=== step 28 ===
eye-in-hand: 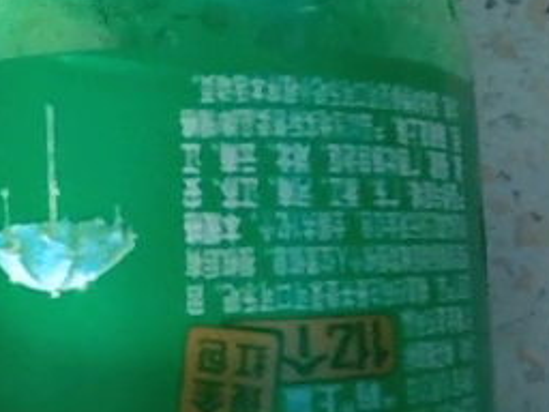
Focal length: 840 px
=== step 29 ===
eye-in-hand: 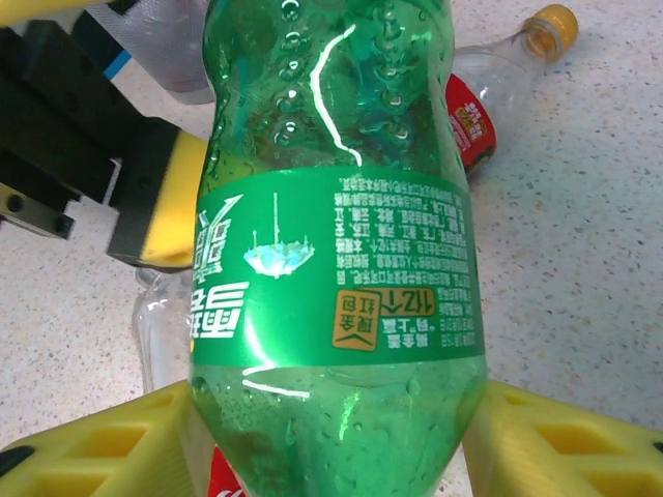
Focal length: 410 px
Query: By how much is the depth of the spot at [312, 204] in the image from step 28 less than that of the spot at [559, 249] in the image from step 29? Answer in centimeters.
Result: 14.4 cm
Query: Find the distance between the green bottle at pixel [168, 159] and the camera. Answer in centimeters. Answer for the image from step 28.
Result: 6.9 cm
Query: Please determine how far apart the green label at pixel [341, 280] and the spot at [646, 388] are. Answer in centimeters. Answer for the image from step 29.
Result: 18.0 cm
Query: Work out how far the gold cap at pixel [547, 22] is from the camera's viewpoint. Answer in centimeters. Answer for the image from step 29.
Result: 23.8 cm
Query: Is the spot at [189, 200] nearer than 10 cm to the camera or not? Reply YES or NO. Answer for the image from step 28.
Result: YES
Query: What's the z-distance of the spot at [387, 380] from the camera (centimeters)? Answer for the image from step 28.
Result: 7.5 cm
